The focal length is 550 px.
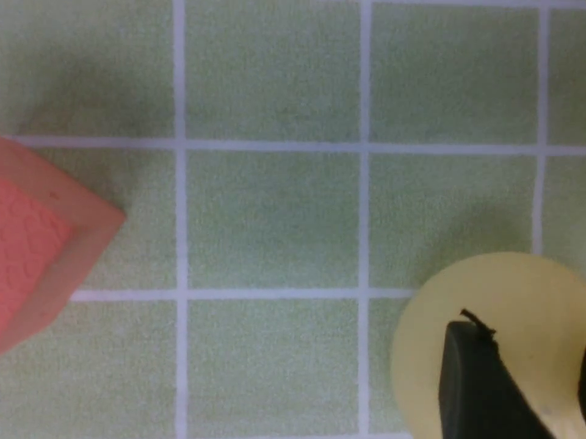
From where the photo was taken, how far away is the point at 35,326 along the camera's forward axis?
0.428 feet

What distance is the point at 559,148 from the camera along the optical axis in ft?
0.485

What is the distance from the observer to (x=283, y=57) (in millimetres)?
144

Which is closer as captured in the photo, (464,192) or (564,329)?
(564,329)

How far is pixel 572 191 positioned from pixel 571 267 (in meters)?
0.021

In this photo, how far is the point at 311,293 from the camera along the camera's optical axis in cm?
14.6

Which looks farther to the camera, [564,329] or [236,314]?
[236,314]

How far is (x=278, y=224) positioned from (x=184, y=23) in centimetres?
5.7

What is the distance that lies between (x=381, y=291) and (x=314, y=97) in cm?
5.5

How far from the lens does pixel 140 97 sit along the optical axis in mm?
143

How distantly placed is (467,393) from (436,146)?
77 mm

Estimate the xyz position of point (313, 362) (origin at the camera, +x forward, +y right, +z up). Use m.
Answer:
(0.147, 0.005, -0.038)

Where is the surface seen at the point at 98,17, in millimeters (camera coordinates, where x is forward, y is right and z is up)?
(142, -48, 51)

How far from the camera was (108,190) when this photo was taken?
0.143 metres

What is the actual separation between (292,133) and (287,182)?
0.043ft

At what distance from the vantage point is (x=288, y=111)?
0.145 metres

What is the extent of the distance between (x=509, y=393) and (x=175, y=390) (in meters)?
0.090

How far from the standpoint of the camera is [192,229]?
0.474 ft

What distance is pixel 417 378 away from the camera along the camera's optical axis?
13.6cm

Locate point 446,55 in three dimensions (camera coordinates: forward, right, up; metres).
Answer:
(0.146, 0.041, 0.044)
